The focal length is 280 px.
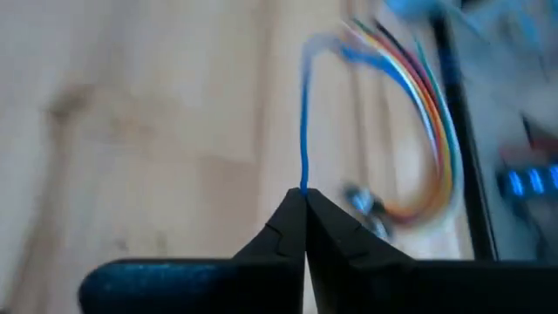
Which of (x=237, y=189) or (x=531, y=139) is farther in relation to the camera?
(x=531, y=139)

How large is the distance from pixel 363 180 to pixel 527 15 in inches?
207.45

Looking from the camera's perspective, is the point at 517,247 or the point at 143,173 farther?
the point at 517,247

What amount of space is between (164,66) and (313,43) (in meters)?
0.16

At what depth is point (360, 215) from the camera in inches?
10.27

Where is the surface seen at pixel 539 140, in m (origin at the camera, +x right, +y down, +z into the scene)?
(2.979, -0.161, 3.170)

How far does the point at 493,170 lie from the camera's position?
242.0 centimetres

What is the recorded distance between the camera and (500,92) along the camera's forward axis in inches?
116.24

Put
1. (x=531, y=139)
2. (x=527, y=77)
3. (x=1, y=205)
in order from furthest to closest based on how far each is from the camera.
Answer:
(x=527, y=77) → (x=531, y=139) → (x=1, y=205)

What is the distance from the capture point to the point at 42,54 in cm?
16.4

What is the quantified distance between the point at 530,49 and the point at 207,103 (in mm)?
5156

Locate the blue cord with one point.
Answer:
[303, 179]

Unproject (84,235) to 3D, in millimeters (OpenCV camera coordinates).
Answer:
(-107, 45, 154)

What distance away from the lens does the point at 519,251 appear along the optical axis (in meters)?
2.30

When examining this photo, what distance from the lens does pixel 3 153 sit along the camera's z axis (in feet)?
0.48

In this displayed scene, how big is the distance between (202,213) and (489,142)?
3046 millimetres

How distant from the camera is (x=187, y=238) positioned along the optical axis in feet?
0.60

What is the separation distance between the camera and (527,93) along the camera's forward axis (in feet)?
10.92
